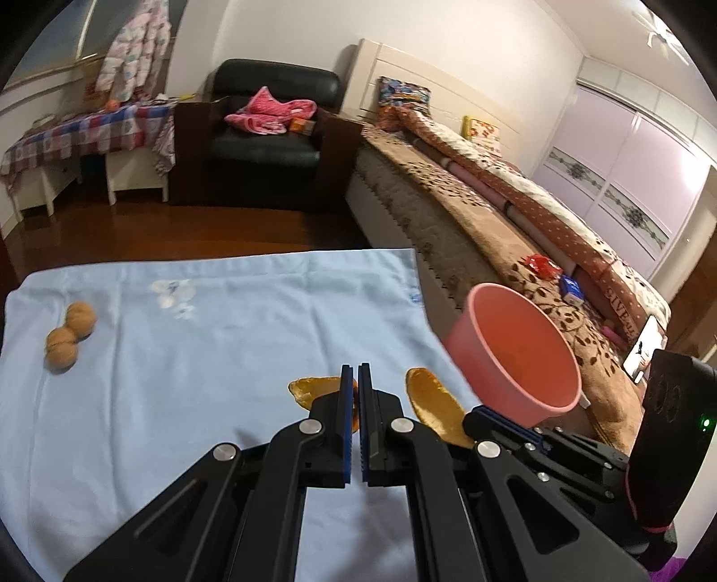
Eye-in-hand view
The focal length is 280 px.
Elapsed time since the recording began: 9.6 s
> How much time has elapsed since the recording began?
9.6 seconds have elapsed since the recording began.
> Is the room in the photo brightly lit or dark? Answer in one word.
Bright
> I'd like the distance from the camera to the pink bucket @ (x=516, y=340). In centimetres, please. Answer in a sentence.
As far as I can tell, the pink bucket @ (x=516, y=340) is 42.7 cm from the camera.
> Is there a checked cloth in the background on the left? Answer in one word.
Yes
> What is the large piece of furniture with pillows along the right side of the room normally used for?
It is normally used for sleeping or resting.
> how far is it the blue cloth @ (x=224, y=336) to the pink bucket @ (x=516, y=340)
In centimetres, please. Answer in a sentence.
Measured point to point, the blue cloth @ (x=224, y=336) and the pink bucket @ (x=516, y=340) are 44.8 cm apart.
